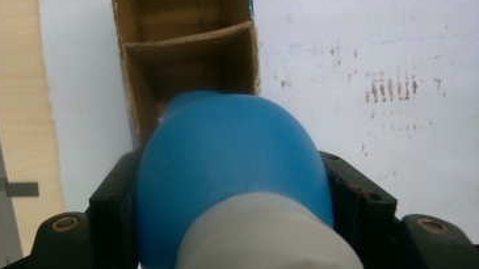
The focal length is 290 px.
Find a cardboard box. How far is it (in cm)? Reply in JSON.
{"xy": [185, 22], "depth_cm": 36.0}
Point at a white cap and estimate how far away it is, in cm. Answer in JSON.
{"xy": [263, 257], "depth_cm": 4.9}
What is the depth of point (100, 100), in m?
0.381
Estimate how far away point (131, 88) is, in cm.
21.4
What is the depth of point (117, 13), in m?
0.206
